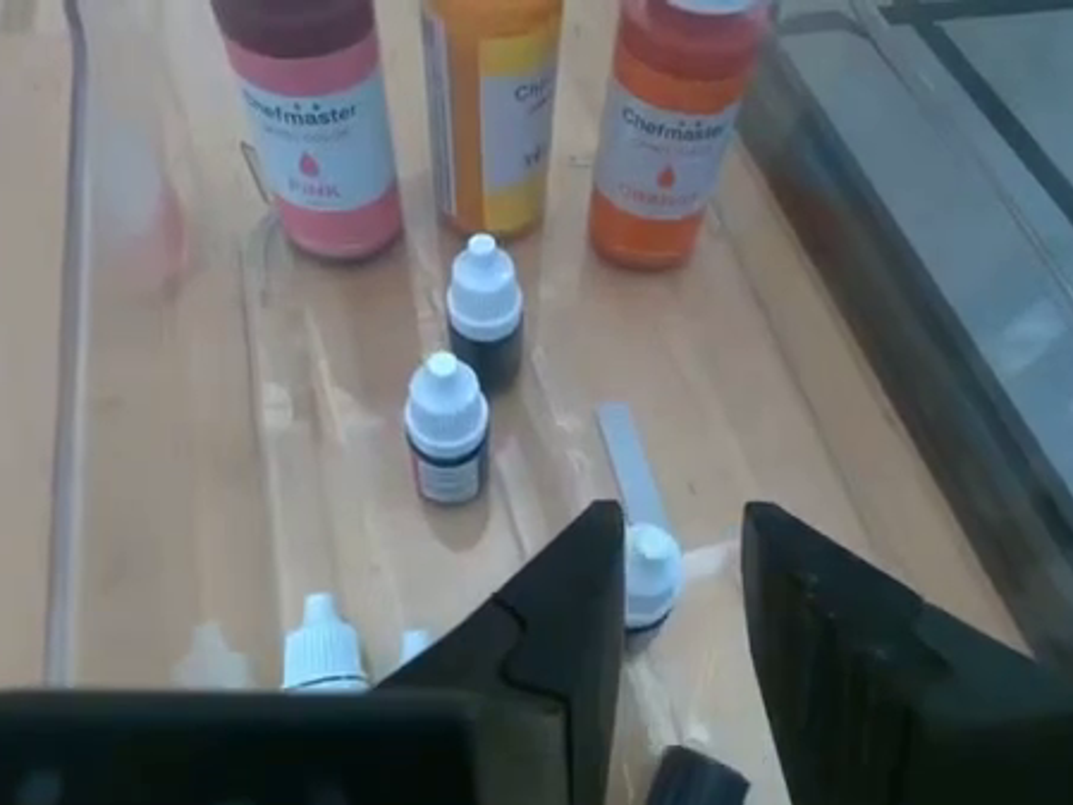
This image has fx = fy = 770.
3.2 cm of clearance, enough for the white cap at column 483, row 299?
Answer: yes
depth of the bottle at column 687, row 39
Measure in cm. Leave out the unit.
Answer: 16.9
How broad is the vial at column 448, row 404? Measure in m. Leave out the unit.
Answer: 0.016
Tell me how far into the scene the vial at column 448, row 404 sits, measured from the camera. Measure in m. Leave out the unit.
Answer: 0.154
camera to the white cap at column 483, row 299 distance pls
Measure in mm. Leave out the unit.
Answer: 165
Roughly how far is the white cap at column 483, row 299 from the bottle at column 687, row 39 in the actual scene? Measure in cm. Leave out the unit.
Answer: 7.3
